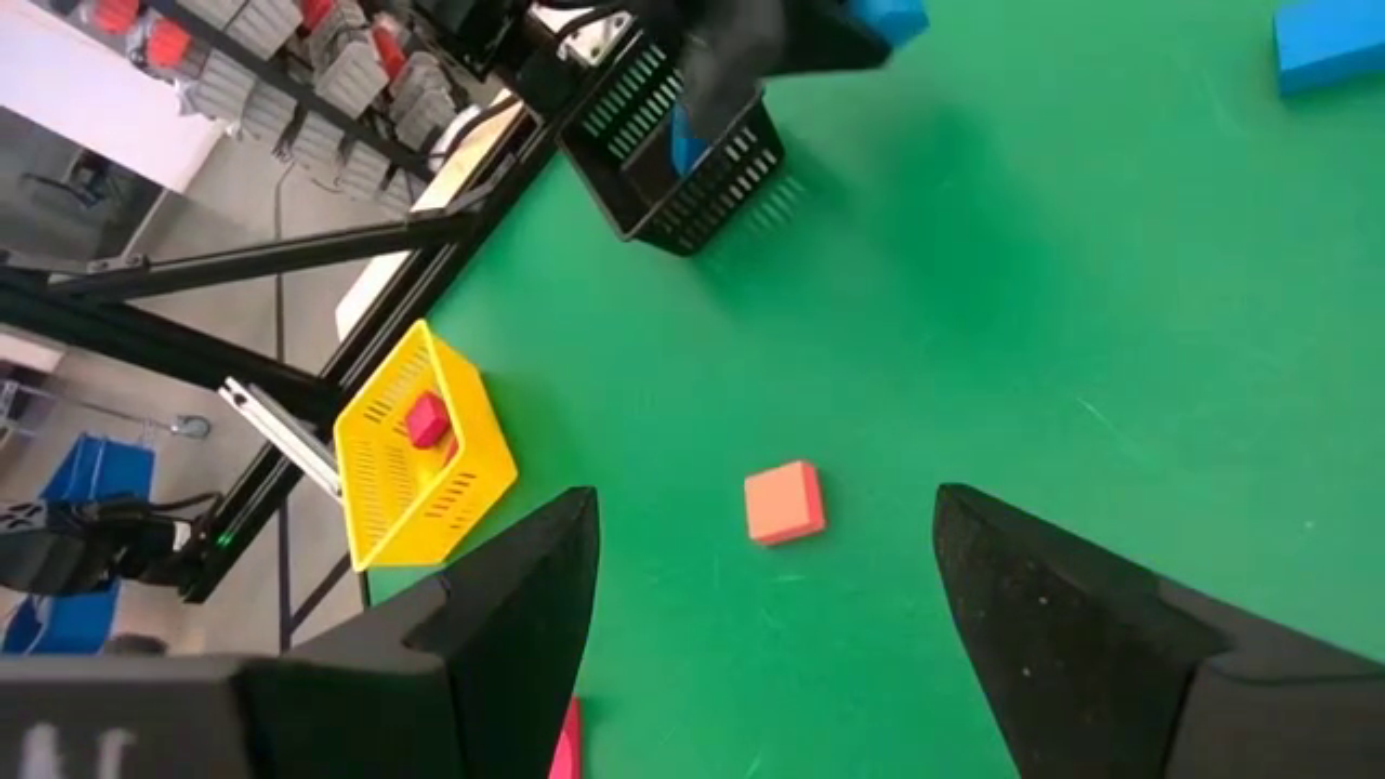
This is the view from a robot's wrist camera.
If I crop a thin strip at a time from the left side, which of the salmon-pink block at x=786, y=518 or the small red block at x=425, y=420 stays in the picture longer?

the salmon-pink block

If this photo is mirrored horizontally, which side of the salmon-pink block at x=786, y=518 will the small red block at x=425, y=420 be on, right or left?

right

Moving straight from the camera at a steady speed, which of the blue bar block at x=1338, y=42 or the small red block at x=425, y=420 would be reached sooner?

the blue bar block

